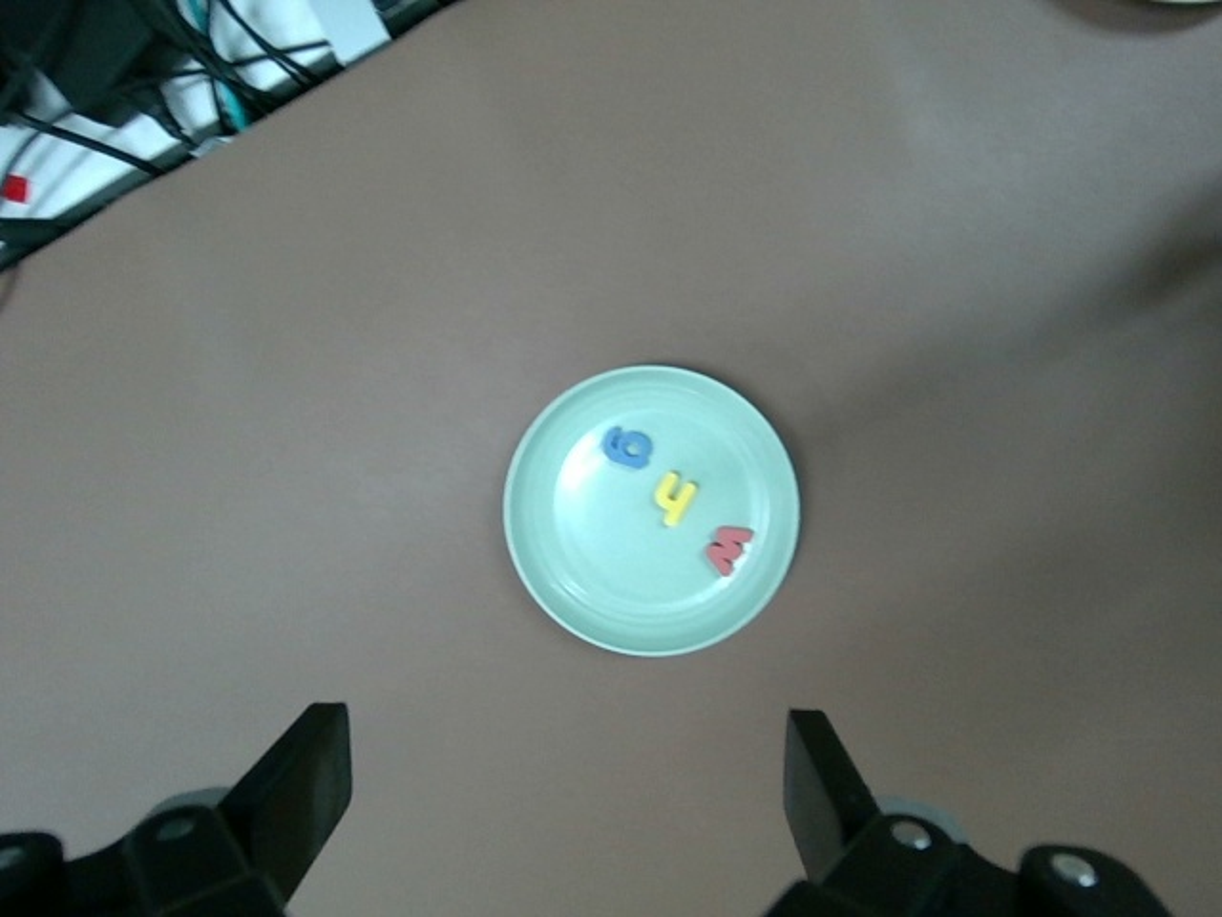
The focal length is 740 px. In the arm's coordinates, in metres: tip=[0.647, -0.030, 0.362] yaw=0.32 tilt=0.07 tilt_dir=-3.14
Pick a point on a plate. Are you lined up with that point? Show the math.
Plate: pixel (652, 486)
Spot straight below the gripper: (637, 520)
Error right in the image ≈ 0.011 m
Error up in the image ≈ 0.025 m
Image right, in the arm's axes = (cos(yaw), sin(yaw)) = (cos(0.32), sin(0.32)) = (0.949, 0.315)
Image up, in the arm's axes = (-sin(yaw), cos(yaw)) = (-0.315, 0.949)
Move = error right · image right + error up · image up = 0.011 · (0.949, 0.315) + 0.025 · (-0.315, 0.949) = (0.003, 0.027) m
Goal = tip + move = (0.647, -0.030) + (0.003, 0.027) = (0.650, -0.003) m
Length of the move = √(0.003² + 0.027²) = 0.027 m
Lined up (within 0.02 m)? 0.027 ≥ 0.02, so no
